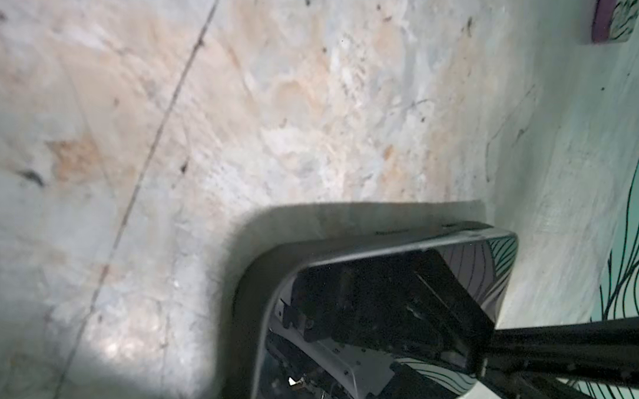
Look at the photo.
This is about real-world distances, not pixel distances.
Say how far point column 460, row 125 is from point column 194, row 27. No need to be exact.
In the real scene, point column 460, row 125 and point column 194, row 27 are separated by 12 cm, point to point.
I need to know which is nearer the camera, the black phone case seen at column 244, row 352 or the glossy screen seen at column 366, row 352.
Measured from the camera, the closer of the black phone case seen at column 244, row 352 and the glossy screen seen at column 366, row 352 is the black phone case.
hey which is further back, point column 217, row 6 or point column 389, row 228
Depth comparison of point column 217, row 6 and point column 389, row 228: the farther is point column 389, row 228.
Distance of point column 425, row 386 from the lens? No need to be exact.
Point column 425, row 386 has a depth from the camera of 16 cm.
